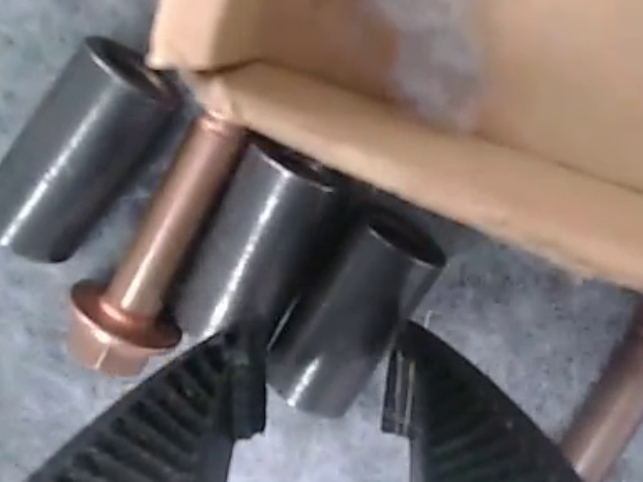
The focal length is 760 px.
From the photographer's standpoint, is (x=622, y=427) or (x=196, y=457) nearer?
(x=196, y=457)

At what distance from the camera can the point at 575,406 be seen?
0.495 ft

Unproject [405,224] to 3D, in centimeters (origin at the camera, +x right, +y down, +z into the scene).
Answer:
(1.6, -0.3, 14.0)

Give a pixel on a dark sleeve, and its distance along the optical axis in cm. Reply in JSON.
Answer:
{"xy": [348, 307], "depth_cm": 13.4}

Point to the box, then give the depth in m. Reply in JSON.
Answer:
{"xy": [490, 180], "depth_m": 0.105}

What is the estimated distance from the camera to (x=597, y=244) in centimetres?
9.6

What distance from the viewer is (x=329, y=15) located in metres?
0.129

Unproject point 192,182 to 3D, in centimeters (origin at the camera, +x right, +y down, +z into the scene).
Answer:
(-2.3, -1.0, 13.1)

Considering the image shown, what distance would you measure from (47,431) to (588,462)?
0.365ft

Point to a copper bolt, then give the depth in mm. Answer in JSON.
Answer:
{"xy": [147, 264], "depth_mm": 134}

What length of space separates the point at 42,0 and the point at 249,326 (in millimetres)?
69

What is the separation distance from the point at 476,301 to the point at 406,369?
0.030 m

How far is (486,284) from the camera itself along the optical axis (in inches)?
5.64

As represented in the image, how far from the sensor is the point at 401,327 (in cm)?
13.7

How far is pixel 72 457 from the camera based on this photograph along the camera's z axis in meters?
0.094

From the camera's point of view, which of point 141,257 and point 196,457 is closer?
point 196,457

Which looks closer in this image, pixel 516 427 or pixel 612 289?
pixel 516 427

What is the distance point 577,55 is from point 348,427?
8.4 cm

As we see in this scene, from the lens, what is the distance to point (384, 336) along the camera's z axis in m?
0.137

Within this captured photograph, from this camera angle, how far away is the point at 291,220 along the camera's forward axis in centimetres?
13.0
